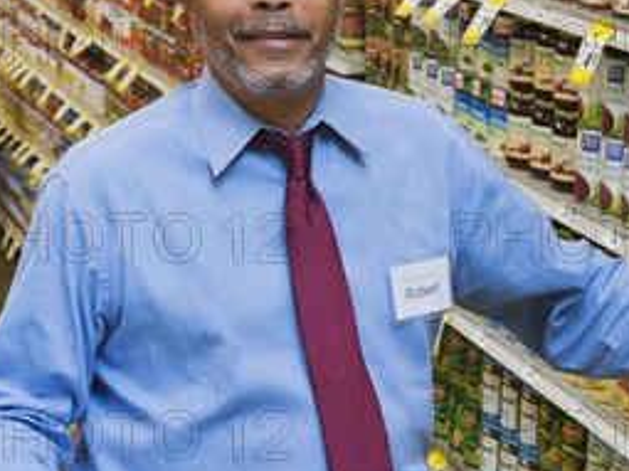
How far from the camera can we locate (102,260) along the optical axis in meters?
2.17

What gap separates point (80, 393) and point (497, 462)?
177 cm

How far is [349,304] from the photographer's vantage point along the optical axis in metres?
2.26

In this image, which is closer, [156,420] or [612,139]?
[156,420]

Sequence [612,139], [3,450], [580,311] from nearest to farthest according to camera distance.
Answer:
[3,450], [580,311], [612,139]

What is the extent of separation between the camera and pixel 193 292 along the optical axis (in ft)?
7.19

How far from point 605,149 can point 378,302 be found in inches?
39.6

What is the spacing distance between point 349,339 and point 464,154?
370 millimetres

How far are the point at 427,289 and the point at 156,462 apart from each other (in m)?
0.44

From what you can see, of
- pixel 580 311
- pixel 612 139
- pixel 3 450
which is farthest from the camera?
pixel 612 139

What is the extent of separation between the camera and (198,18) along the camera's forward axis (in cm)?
232

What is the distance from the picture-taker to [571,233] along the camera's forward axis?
3.60 metres

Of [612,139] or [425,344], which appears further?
[612,139]

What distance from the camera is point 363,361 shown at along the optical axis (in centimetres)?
228

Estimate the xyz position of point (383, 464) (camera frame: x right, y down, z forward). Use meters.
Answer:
(0.09, 0.31, 2.27)

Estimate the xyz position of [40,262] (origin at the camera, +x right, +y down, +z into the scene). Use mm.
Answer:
(-356, 36, 2161)

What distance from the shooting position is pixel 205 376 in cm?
222

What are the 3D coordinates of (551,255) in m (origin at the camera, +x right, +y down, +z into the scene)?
(0.35, 0.03, 2.51)

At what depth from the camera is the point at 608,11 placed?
122 inches

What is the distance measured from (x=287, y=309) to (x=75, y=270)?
29cm

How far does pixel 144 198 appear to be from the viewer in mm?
2210

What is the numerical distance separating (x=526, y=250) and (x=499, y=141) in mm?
1104
